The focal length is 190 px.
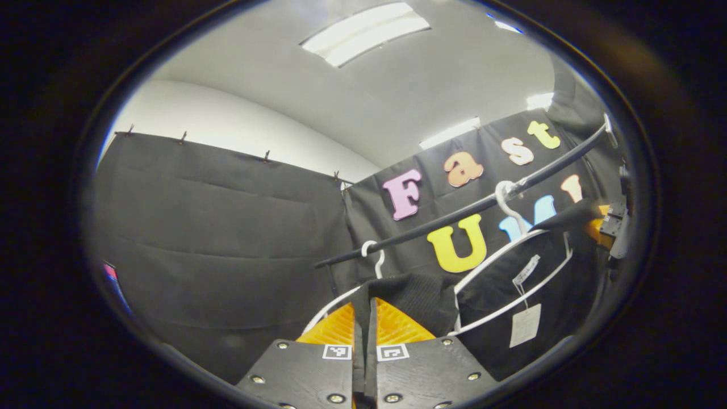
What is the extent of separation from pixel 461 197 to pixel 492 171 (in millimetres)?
279

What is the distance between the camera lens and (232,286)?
1.763 ft

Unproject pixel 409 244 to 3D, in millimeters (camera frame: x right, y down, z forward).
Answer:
(277, 240, 1006)

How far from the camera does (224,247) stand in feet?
1.95

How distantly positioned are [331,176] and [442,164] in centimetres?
82.5

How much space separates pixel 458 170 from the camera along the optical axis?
0.97 metres

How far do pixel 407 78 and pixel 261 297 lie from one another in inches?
91.54

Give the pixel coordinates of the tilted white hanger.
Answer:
(497, 258)

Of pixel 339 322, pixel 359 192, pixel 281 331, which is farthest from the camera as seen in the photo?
pixel 359 192

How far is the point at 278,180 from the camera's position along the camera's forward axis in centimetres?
100.1

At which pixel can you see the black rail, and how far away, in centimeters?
(454, 216), 27.1 centimeters

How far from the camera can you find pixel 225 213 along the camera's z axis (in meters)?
0.67

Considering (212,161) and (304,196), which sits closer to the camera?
(212,161)

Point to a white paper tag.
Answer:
(525, 325)

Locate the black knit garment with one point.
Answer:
[417,295]

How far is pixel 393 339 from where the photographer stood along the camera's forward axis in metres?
0.07

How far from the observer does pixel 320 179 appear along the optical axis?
1274 mm

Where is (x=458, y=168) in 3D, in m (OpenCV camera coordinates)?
(0.581, -0.268, 0.968)

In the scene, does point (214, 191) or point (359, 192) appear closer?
point (214, 191)

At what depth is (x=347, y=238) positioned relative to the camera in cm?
119.1

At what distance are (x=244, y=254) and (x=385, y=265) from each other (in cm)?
77.8
